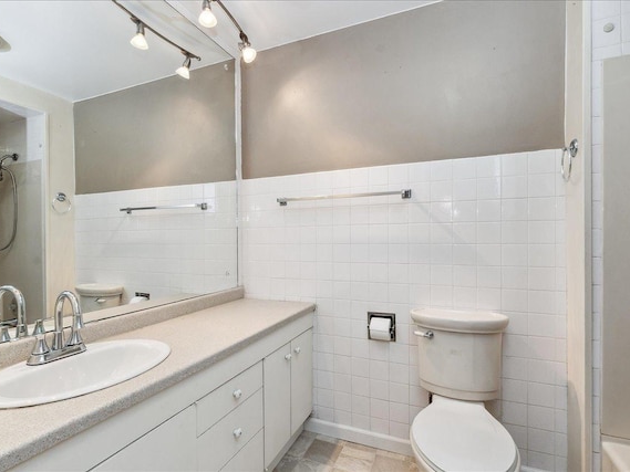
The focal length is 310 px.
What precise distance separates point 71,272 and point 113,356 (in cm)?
47

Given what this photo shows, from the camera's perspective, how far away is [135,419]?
87 centimetres

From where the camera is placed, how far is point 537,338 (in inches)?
58.5

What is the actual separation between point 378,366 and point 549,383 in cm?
82

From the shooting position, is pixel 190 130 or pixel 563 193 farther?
pixel 190 130

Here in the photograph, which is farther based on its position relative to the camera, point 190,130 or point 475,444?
point 190,130

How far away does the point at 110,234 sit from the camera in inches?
62.3

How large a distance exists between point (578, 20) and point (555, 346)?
4.71 feet

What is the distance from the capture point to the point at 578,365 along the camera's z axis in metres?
1.29

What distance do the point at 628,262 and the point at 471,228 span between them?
0.59 m

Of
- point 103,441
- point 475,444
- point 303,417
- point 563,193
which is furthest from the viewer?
point 303,417

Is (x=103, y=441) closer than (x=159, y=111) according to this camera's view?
Yes

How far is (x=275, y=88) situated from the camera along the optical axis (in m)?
2.09

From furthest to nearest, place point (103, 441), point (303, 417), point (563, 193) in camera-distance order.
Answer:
point (303, 417) > point (563, 193) > point (103, 441)

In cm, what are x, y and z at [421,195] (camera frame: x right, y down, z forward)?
(58, -22, 170)

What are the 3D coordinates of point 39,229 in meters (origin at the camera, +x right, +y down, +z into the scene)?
(-1.16, -0.03, 1.35)

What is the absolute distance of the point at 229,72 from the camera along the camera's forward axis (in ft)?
7.14

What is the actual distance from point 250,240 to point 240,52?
124 cm

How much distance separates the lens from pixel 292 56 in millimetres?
2034

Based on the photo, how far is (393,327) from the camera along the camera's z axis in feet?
5.70

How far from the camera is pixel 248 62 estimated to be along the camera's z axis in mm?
2013

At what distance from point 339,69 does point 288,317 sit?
1.50 metres

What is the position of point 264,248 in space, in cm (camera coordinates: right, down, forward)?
(-34, 8, 210)
